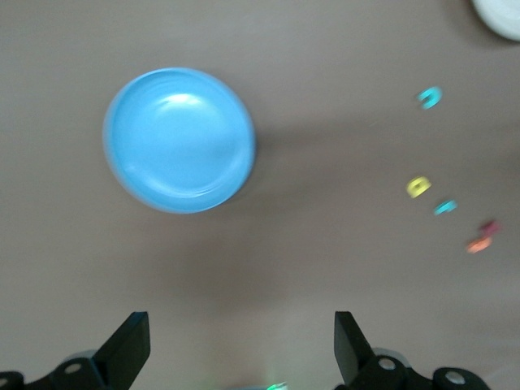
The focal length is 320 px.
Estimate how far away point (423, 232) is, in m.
0.514
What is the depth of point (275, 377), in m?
0.622
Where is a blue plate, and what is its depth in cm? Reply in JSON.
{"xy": [179, 136], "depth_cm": 44.0}
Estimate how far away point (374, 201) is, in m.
0.491
